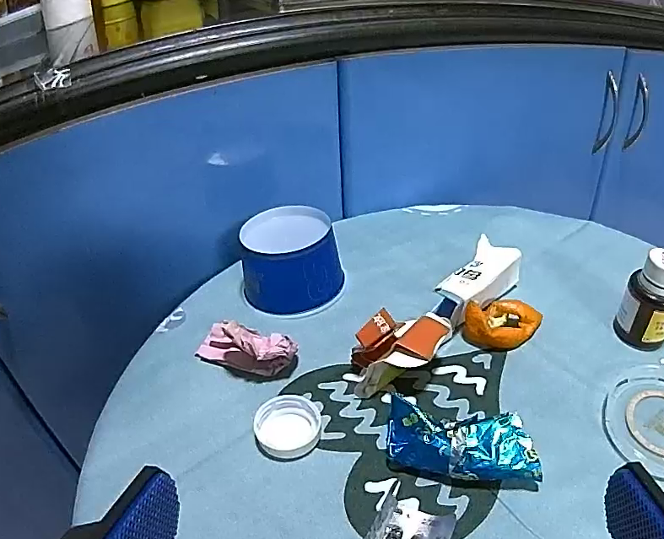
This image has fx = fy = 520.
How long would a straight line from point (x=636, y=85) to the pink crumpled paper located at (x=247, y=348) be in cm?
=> 57.3
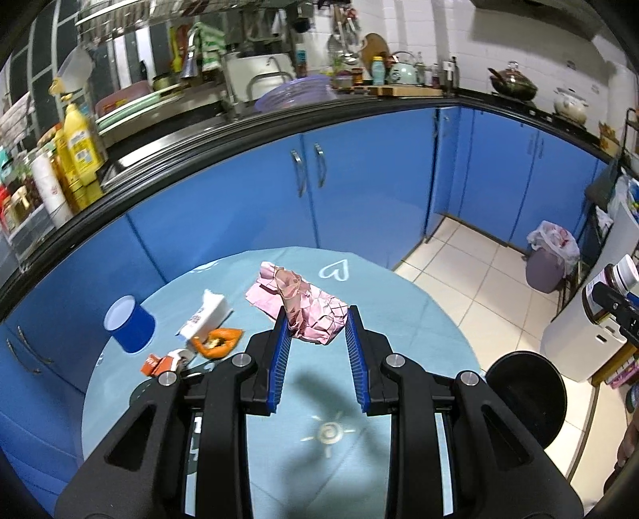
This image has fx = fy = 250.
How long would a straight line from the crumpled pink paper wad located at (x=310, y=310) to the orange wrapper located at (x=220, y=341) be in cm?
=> 21.3
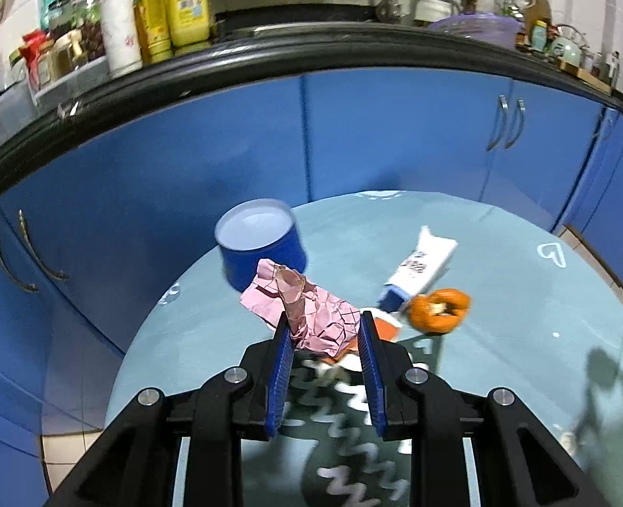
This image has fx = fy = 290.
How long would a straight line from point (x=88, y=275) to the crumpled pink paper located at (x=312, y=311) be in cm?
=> 32.8
